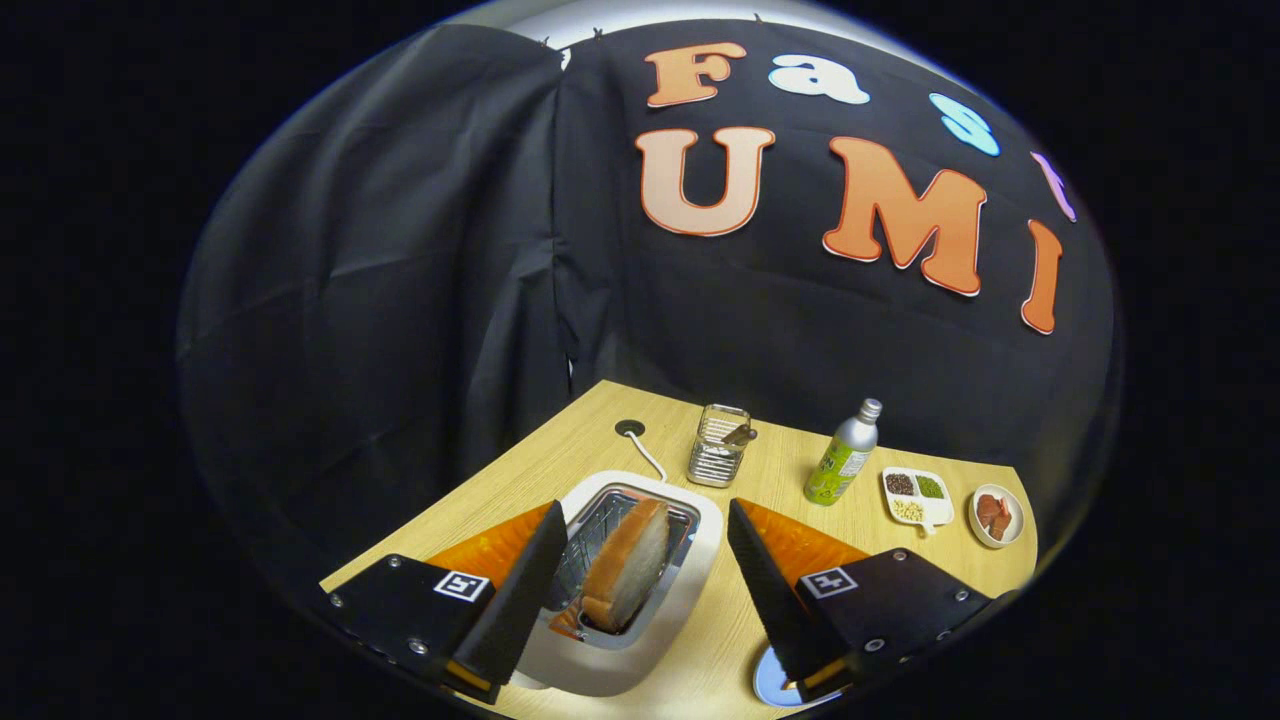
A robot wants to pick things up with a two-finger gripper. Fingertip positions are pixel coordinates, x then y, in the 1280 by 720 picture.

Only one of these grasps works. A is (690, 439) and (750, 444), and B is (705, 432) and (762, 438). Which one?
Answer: A

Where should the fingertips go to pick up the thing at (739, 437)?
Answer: [[690, 438], [750, 444]]

